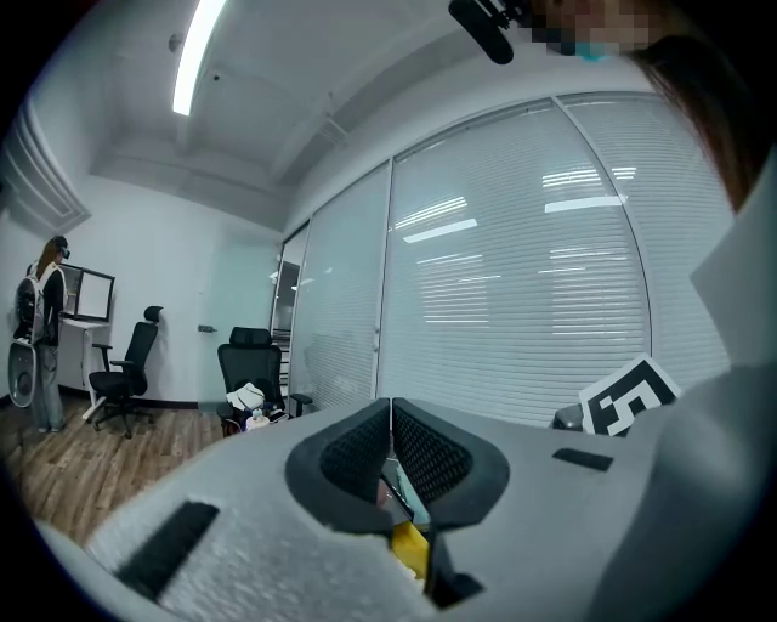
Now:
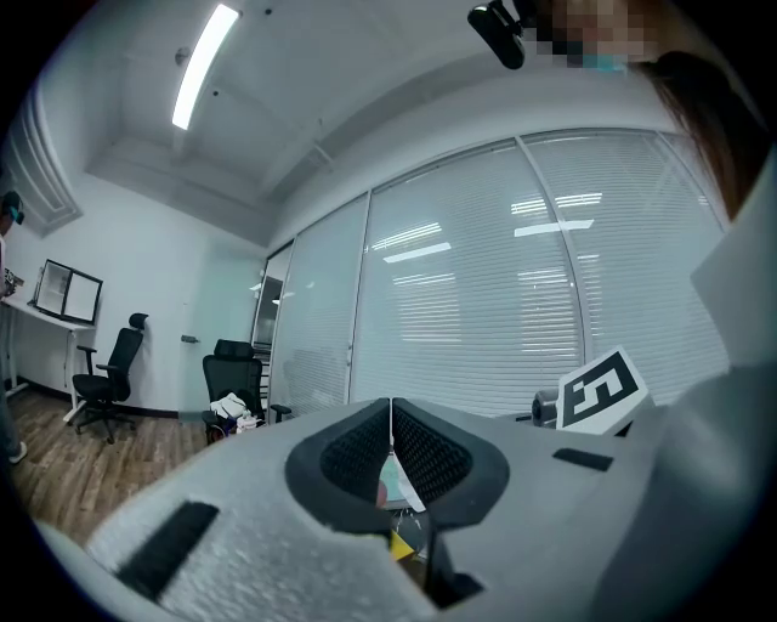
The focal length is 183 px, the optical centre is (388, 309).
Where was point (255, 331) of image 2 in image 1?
[274, 317]
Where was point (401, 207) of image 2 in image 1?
[426, 177]
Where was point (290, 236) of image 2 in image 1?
[306, 217]
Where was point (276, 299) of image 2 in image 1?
[294, 285]
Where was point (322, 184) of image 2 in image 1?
[336, 162]
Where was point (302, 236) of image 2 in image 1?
[318, 215]
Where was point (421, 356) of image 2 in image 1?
[457, 342]
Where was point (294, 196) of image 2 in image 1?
[307, 178]
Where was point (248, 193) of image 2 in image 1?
[259, 178]
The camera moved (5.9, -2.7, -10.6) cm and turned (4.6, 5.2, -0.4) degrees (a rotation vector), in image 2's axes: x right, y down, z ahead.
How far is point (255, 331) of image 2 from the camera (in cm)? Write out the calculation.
In image 1: (274, 317)
Lens distortion: too large to triangulate
Estimated depth ≈ 220.6 cm
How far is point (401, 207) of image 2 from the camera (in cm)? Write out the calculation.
In image 1: (426, 177)
Lens distortion: too large to triangulate
Estimated depth ≈ 110.6 cm
